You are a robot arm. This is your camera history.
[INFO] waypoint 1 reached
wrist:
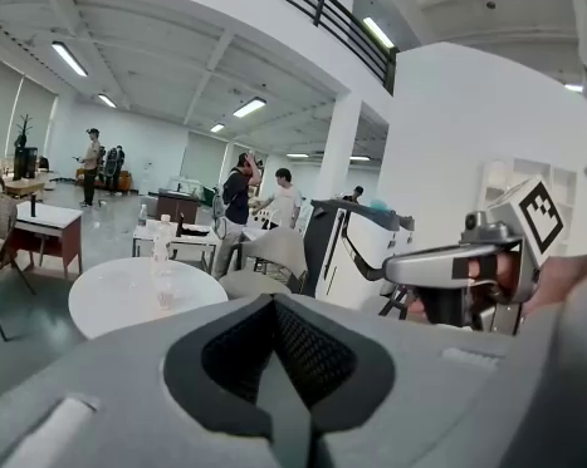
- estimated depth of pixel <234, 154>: 5.45 metres
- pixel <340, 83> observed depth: 1.72 metres
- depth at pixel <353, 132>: 2.04 metres
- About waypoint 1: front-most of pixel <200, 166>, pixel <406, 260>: pixel <406, 260>
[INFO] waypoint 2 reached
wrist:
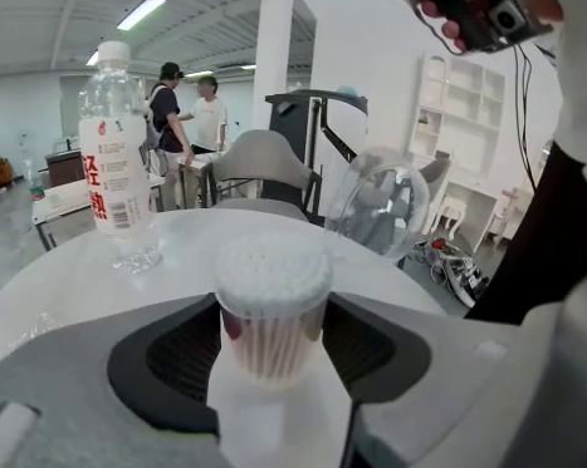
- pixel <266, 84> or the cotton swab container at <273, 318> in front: the cotton swab container at <273, 318>
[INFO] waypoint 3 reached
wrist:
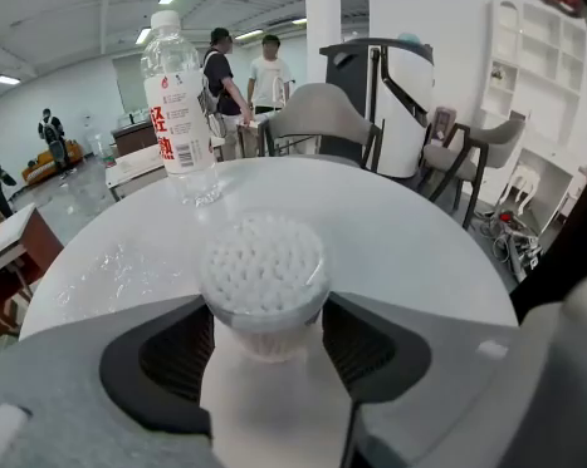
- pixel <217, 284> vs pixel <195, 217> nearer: pixel <217, 284>
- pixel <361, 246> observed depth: 0.18 metres
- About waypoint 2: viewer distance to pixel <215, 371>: 0.12 metres
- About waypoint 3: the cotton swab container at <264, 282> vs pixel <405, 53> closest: the cotton swab container at <264, 282>
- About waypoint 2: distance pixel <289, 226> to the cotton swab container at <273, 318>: 0.24 metres
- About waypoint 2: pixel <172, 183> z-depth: 1.59 metres
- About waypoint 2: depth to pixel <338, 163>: 1.17 metres
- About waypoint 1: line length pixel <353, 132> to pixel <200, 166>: 4.94 metres
